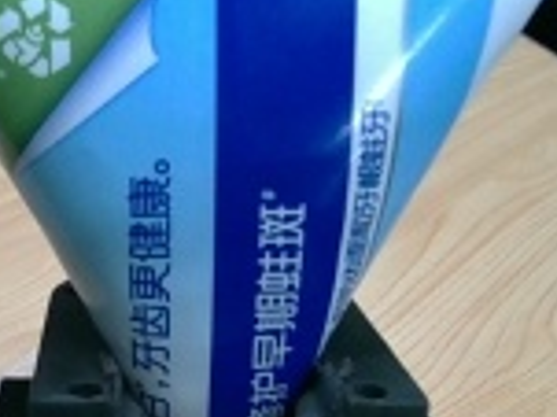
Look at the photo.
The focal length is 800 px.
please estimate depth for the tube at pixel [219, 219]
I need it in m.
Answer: 0.073
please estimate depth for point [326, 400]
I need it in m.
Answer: 0.082
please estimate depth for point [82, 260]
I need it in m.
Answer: 0.075
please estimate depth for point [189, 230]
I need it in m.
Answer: 0.073
